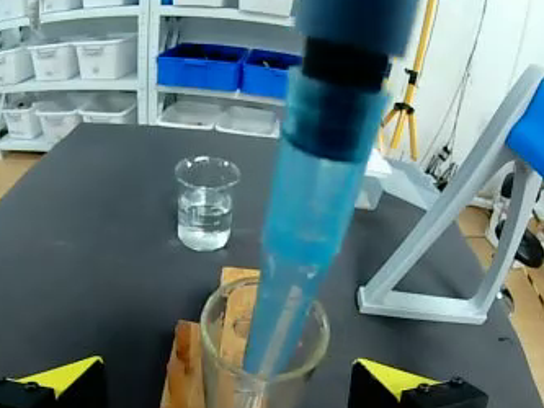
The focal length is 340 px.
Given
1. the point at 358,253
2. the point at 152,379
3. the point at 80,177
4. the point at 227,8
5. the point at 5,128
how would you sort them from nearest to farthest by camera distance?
the point at 152,379, the point at 358,253, the point at 80,177, the point at 227,8, the point at 5,128

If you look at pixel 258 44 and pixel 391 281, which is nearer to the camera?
pixel 391 281

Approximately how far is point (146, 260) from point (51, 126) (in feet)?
6.322

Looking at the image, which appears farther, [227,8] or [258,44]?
[258,44]

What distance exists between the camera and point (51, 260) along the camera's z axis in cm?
31.0

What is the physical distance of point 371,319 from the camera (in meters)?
0.320

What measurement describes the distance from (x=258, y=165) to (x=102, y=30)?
205.6cm

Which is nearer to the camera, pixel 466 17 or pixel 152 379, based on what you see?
pixel 152 379

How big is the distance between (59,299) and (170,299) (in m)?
0.110

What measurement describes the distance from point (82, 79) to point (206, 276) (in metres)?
1.821

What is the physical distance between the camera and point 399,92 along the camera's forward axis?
6.918ft

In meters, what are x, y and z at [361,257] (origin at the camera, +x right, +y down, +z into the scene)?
(0.108, 0.061, 0.398)

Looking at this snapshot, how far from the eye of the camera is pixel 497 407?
0.241 metres

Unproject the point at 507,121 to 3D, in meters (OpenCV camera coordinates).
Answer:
(0.179, -0.067, 0.212)

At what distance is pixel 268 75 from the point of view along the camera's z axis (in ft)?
5.140

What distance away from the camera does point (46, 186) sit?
41.8 centimetres

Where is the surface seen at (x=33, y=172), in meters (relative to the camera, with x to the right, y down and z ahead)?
(-0.367, -0.060, 0.444)

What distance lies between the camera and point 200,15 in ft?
4.766

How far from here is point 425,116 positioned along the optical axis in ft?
7.406

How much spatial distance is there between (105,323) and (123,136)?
41.2cm

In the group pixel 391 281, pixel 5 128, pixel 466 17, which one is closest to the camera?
pixel 391 281

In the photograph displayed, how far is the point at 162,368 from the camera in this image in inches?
9.47

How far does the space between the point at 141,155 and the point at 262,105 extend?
1.717 metres
